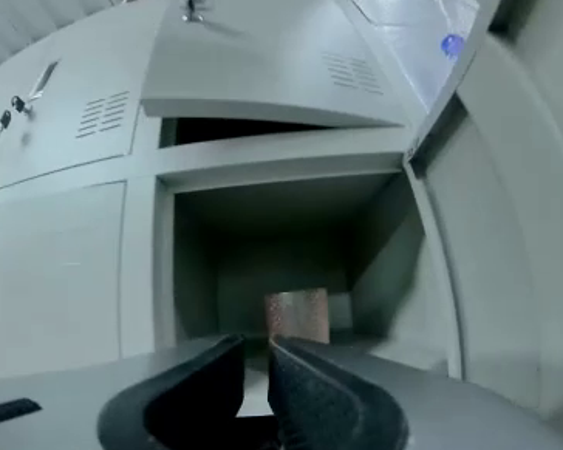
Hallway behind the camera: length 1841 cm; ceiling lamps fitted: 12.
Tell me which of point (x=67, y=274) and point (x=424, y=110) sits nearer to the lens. That would be point (x=67, y=274).
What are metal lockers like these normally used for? Storing belongings securely
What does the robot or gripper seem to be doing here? It seems to be placing an object into an open locker or taking one out of it.
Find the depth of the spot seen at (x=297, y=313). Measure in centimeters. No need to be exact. 25 cm.
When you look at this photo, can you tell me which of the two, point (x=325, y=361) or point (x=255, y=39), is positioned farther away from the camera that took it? Looks like point (x=255, y=39).
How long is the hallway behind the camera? The hallway behind the camera is 1841 cm long.
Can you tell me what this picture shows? A dark two-fingered gripper faces an open compartment in a pale metal locker, with a small brownish object visible just beyond its fingertips.
